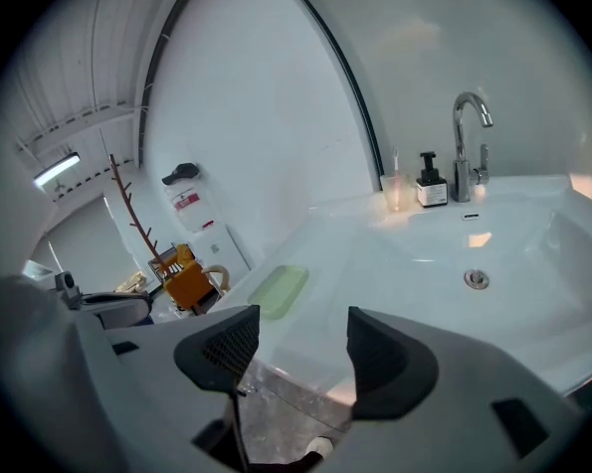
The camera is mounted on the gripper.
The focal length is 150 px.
- closer to viewer the spot at pixel (251, 124) vs the spot at pixel (441, 202): The spot at pixel (441, 202)
- d(the spot at pixel (253, 346), the spot at pixel (196, 195)): 1.21 m
- depth at the spot at pixel (196, 195): 0.98 m
- the spot at pixel (253, 346) depth from viewpoint: 0.08 m
- depth to the spot at pixel (238, 123): 0.59 m
- distance between the spot at pixel (441, 202) and the spot at pixel (238, 123): 0.85 m
